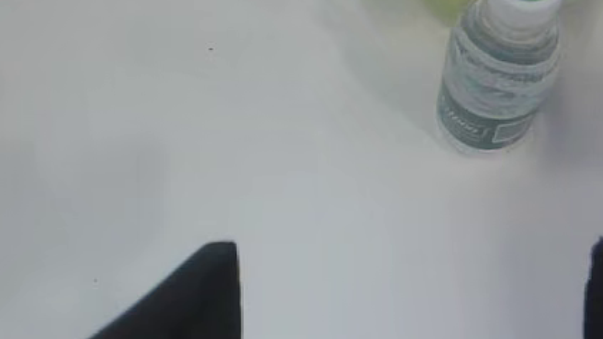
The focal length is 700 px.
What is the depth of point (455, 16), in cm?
48.8
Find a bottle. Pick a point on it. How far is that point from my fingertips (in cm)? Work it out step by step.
Where the fingertips would meet: pixel (414, 292), depth ≈ 12.0 cm
Bottle: pixel (505, 40), depth ≈ 32.4 cm
Forward = object depth - fingertip depth = 32.4 - 12.0 = 20.4 cm
Right of the fingertips ≈ 4.6 cm
Down from the fingertips ≈ -6.3 cm
Distance = sqrt(forward^2 + right^2 + down^2) = sqrt(20.4^2 + 4.6^2 + (-6.3)^2) = 21.8 cm
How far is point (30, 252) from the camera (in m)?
0.43
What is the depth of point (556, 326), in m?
0.42
